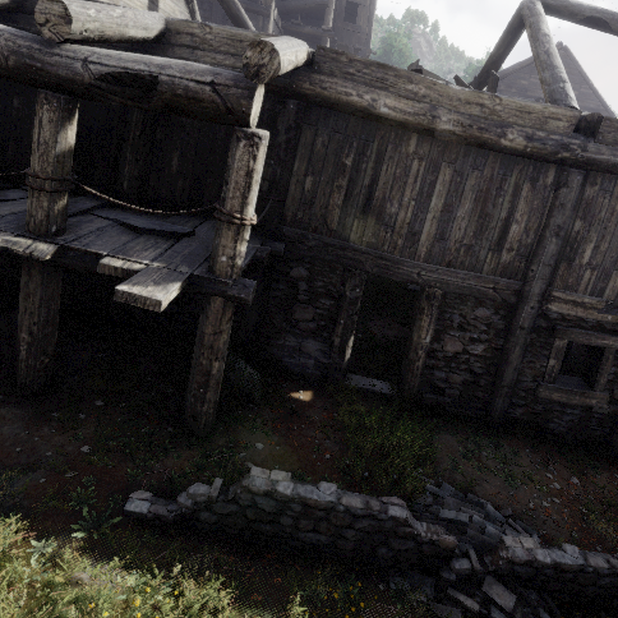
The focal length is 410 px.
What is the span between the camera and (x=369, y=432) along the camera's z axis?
6515mm

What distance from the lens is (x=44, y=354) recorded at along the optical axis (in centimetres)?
584

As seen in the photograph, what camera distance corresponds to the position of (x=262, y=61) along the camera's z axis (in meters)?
4.21

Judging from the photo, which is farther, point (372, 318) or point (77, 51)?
point (372, 318)

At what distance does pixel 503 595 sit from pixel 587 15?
1218 centimetres

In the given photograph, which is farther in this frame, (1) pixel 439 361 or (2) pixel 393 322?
(2) pixel 393 322

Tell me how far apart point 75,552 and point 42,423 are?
1.96m

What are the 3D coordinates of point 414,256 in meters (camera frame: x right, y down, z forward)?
(1.87, -0.95, 7.03)

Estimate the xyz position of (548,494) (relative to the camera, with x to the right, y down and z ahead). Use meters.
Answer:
(3.88, 2.98, 6.54)

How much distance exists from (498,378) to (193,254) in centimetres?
587

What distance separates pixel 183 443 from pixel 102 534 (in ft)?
4.77

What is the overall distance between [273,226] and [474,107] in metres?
3.80

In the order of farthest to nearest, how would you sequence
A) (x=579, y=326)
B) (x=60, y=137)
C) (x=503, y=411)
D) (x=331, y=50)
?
(x=503, y=411) → (x=579, y=326) → (x=331, y=50) → (x=60, y=137)

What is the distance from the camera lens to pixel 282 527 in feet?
15.3

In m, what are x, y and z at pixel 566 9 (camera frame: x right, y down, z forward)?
(6.30, -7.33, 9.12)

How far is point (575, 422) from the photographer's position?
7771 mm

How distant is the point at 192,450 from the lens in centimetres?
577

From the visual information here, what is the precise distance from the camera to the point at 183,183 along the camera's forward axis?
276 inches

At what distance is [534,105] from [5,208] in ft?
26.1

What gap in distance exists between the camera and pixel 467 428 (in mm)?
7606

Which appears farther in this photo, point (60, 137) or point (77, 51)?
point (60, 137)

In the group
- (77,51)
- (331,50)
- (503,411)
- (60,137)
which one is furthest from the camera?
(503,411)

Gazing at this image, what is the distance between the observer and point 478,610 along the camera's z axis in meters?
4.42
